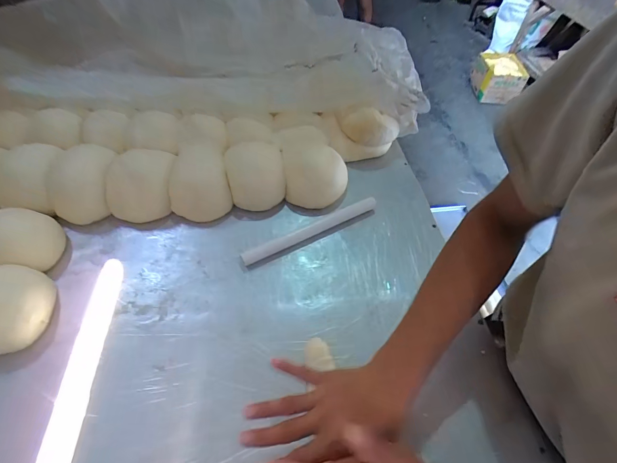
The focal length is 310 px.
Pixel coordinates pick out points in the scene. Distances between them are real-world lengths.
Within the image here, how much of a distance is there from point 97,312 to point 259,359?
250 millimetres

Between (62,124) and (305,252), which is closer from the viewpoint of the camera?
(305,252)

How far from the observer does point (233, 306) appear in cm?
46.0

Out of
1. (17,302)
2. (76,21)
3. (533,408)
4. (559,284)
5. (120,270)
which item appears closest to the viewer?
(559,284)

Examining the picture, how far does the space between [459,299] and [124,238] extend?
1.691ft

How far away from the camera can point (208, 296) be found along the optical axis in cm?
46.9

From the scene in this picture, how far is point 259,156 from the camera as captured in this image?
0.582 metres

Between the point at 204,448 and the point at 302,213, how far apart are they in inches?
14.25

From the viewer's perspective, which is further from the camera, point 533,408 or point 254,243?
point 254,243

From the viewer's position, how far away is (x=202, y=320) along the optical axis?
44.4cm

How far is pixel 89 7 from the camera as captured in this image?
65.5 cm

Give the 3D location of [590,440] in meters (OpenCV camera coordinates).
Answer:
(0.230, 0.170, 0.252)

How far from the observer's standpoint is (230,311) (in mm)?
454

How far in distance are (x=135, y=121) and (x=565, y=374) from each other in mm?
720

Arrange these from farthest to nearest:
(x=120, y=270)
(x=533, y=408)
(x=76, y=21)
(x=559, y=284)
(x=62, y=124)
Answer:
1. (x=76, y=21)
2. (x=62, y=124)
3. (x=120, y=270)
4. (x=533, y=408)
5. (x=559, y=284)

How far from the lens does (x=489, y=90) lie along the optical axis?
2.296 m

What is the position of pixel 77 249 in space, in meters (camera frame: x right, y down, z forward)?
(-0.376, 0.029, 0.505)

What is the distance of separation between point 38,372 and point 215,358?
9.12 inches

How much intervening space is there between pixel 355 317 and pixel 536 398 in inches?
8.56

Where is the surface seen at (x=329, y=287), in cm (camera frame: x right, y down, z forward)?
(3.2, 8.6, 48.2)

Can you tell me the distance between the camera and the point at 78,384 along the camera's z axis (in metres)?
0.393

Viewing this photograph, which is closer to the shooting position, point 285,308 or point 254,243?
point 285,308

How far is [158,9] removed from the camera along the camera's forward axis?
726 millimetres
